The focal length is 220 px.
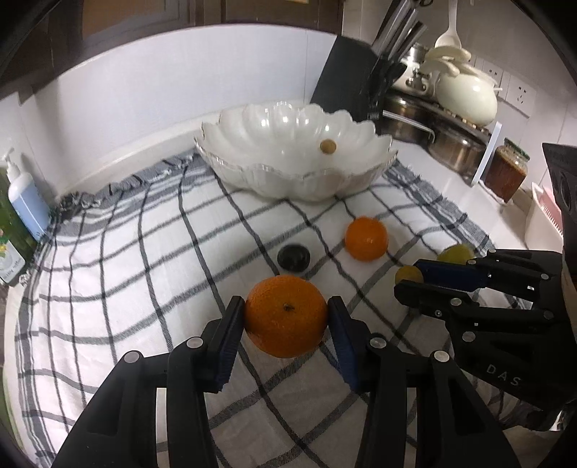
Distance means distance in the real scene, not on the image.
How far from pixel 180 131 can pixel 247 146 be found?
137mm

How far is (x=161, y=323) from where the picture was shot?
6.47 inches

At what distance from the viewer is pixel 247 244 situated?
0.744ft

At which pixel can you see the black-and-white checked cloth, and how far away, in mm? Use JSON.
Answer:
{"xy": [108, 288], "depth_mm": 180}

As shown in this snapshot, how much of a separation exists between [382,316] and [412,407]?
88mm

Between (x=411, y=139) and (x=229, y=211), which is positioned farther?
(x=411, y=139)

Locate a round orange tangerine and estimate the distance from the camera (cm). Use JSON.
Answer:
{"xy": [286, 315], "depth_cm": 10.0}

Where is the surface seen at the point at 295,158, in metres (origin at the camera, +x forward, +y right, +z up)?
(0.339, 0.015, 0.139)

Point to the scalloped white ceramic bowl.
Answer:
[296,169]

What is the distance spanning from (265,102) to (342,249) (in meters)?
0.38

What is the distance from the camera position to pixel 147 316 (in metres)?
0.17

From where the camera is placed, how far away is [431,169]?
37.9 centimetres

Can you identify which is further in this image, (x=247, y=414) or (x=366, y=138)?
(x=366, y=138)

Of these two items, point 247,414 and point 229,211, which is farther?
point 229,211

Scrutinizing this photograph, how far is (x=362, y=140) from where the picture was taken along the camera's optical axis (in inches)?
12.96

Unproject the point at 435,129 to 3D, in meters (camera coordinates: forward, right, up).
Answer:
(0.382, 0.352, 0.272)

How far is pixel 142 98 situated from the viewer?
256 millimetres

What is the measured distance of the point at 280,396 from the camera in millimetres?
133

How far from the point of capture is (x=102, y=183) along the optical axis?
0.938ft

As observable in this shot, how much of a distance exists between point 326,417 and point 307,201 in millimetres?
235
